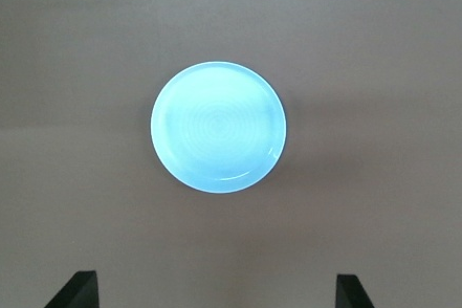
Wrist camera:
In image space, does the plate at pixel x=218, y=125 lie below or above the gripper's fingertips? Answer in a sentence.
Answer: The plate at pixel x=218, y=125 appears above the gripper's fingertips in the shot.
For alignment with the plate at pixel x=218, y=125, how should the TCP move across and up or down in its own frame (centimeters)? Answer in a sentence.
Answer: Go 2.6 cm to the left and 2.9 cm up.
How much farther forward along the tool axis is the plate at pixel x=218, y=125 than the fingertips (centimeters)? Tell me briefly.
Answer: Approximately 41.2 cm.
